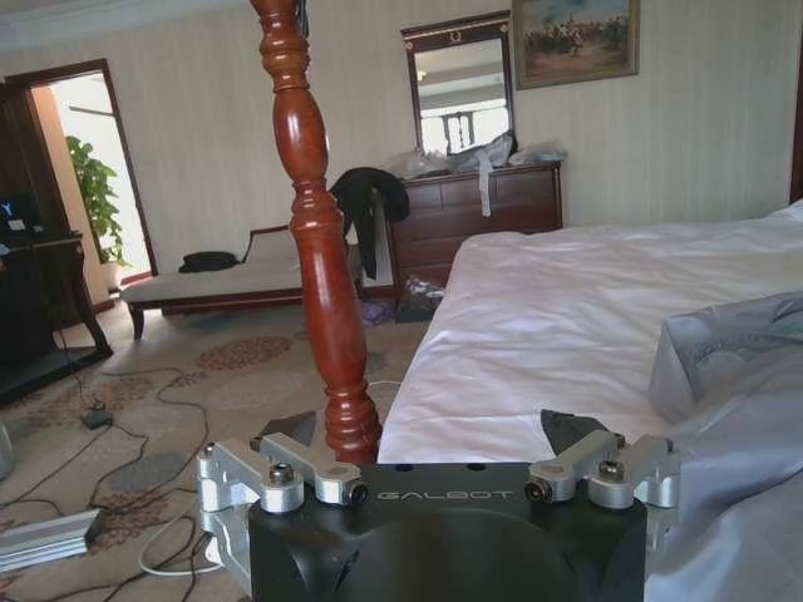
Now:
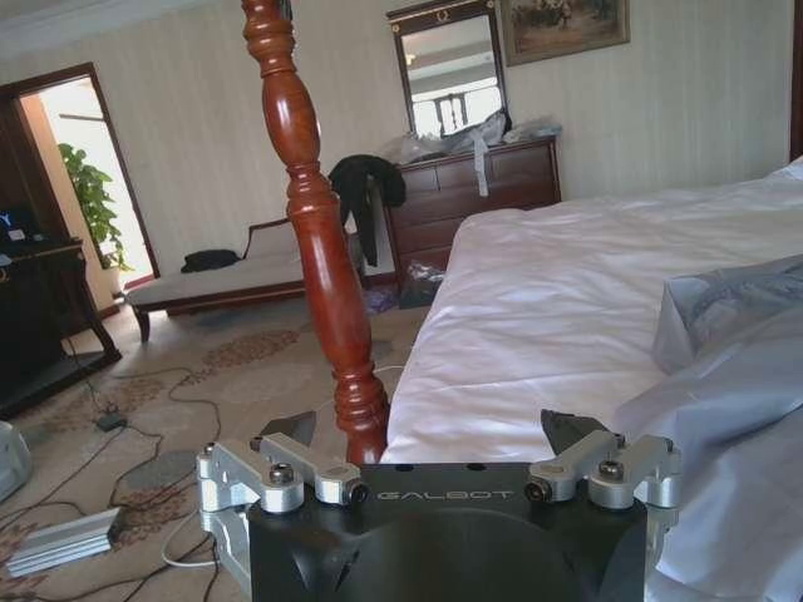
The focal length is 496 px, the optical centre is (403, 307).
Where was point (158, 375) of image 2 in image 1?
[148, 374]
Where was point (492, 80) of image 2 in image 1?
[501, 101]
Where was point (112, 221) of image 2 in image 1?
[113, 216]
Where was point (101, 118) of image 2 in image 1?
[110, 113]
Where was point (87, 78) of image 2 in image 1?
[99, 73]
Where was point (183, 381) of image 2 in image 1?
[173, 383]
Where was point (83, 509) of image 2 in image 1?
[62, 509]
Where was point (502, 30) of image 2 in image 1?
[514, 54]
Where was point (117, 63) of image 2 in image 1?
[130, 61]
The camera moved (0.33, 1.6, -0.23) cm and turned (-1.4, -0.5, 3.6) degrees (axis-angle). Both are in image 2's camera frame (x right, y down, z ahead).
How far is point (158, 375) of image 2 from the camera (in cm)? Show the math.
Match in image 1: (148, 374)
Lens distortion: small
Without the rotation = (148, 374) rotated by (1.4, 0.5, -3.6) degrees = (159, 377)
Parallax in y = 377 − 375 = 2 px, too small to triangulate
Depth by eye ≈ 278.9 cm
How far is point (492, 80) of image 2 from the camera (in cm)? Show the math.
Match in image 1: (501, 101)
Lens distortion: small
Without the rotation = (501, 101) rotated by (1.4, 0.5, -3.6) degrees = (493, 80)
Parallax in x = 493 − 492 = 1 px, too small to triangulate
Depth by eye ≈ 343.4 cm
